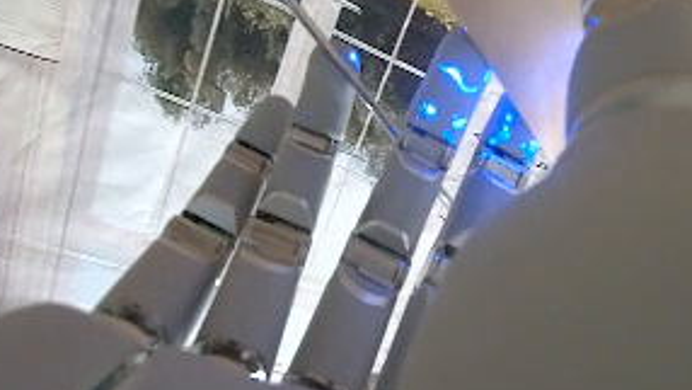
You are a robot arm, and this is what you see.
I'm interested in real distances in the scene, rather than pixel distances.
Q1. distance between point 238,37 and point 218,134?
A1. about 0.102 m

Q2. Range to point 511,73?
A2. about 0.134 m

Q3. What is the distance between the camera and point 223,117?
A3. about 0.632 m

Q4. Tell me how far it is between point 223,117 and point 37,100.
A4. about 0.196 m

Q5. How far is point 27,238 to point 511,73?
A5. about 0.676 m

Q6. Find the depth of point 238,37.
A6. about 0.606 m

